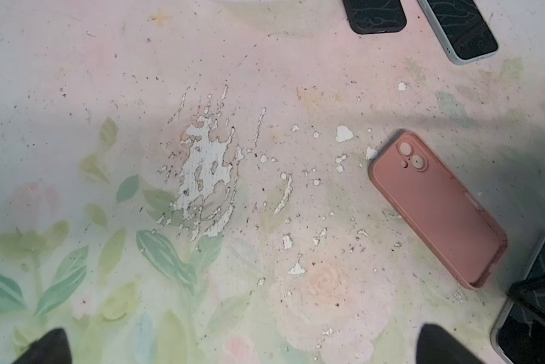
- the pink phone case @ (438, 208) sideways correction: right: 209 mm
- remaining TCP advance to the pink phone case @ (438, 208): 234 mm
